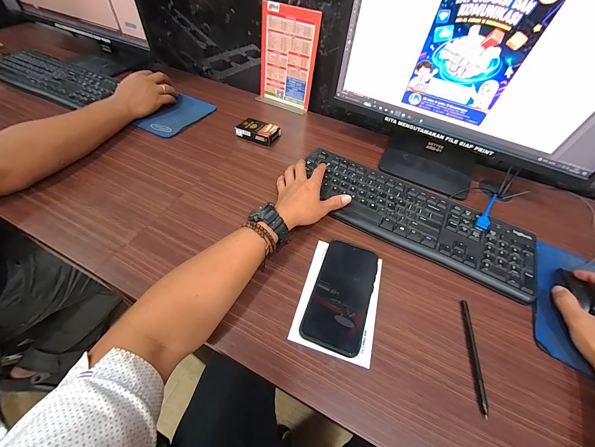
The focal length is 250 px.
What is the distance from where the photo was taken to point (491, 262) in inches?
15.69

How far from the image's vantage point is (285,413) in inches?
34.14

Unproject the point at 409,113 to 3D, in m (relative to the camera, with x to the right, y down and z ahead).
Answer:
(0.227, -0.221, 0.507)

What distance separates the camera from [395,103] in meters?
0.51

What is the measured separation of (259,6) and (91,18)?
505mm

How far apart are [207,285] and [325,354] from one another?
0.17 metres

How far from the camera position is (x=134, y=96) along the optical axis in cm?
57.2

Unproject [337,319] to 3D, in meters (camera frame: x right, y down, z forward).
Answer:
(0.054, 0.127, 0.333)

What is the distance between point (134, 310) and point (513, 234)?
1.926 ft

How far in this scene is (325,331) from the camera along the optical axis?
0.33m

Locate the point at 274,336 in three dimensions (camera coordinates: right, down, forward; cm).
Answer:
(-3.0, 14.8, 32.7)

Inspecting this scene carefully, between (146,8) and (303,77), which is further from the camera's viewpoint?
(146,8)

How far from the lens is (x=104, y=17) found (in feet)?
2.24

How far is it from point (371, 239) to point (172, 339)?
32.5 centimetres

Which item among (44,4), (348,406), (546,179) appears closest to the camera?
(348,406)

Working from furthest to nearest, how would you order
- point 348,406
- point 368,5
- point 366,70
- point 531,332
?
point 366,70, point 368,5, point 531,332, point 348,406

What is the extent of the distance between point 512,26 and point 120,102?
727 millimetres

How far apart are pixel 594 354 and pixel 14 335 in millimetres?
1122

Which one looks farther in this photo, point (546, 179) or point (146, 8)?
point (146, 8)

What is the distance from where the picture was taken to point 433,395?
0.30 meters

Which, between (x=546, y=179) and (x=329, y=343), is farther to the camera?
(x=546, y=179)

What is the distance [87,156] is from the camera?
1.683 feet

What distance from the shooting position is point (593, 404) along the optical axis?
29.8cm
